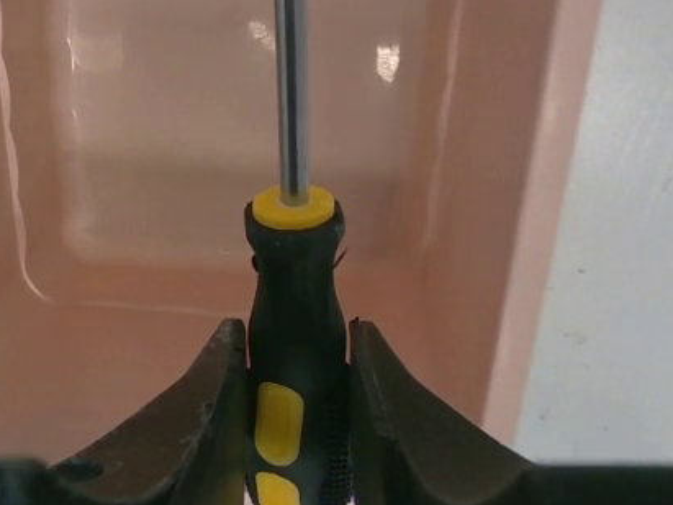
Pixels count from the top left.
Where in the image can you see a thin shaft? (287,5)
